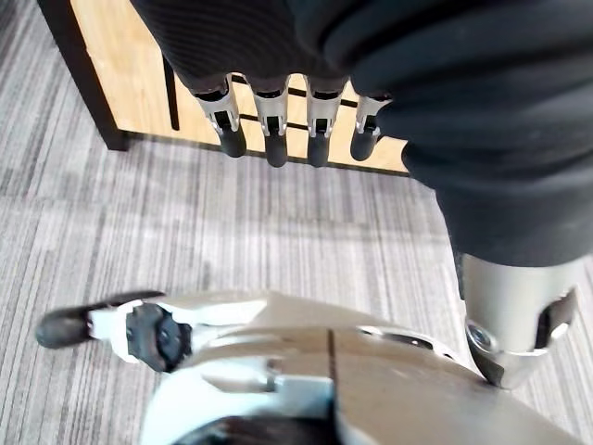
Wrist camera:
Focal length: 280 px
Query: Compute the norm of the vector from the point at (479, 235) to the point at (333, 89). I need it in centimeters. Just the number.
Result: 9.7
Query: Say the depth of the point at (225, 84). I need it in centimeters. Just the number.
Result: 12.2
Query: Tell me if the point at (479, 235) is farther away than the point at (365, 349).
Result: No
